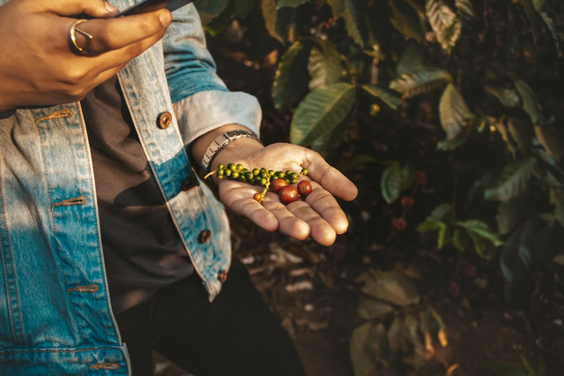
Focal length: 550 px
Comparing how far the metal wristwatch and the silver ring are from the camera, the farther is the metal wristwatch.
In reality, the silver ring is 2.0 centimeters wide.
As the crow flies, the gray t-shirt at (130, 204) to the silver ring at (73, 38) is 20.9 centimeters.
In camera coordinates, the gray t-shirt has a depth of 61.0 centimeters.
